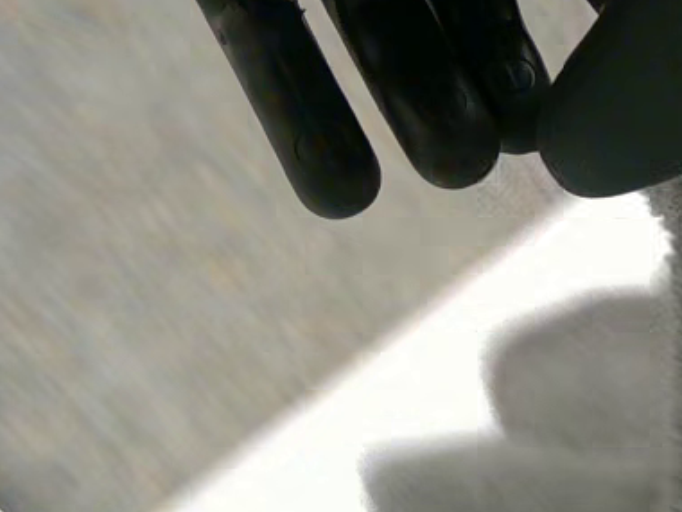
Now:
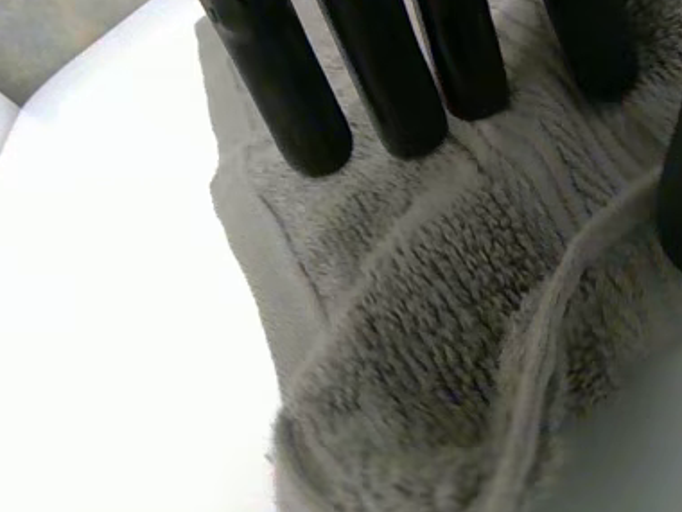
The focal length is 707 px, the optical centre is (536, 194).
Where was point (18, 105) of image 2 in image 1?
out of view
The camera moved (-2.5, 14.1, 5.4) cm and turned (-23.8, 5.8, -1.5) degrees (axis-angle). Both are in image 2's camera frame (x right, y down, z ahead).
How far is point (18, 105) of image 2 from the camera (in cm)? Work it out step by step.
Same point in image 1: out of view, so can't triangulate
Estimated depth ~ 60.4 cm
